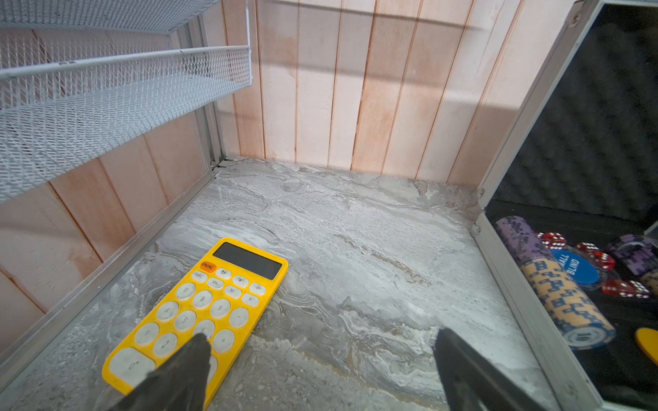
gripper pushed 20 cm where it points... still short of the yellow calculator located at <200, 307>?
no
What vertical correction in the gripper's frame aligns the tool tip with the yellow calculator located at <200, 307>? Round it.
Move 7 cm down.
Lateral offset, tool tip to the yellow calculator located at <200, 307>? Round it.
Roughly 11 cm to the left.
